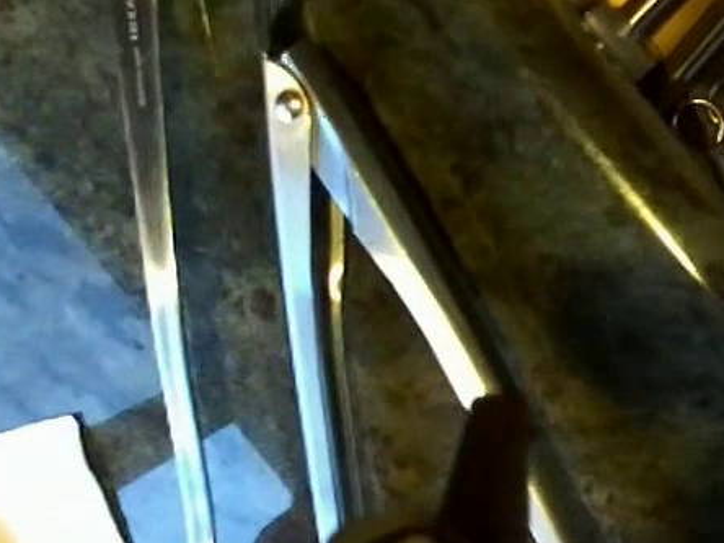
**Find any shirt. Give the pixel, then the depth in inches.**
shirt not visible

**long metal utensil visible?**
yes

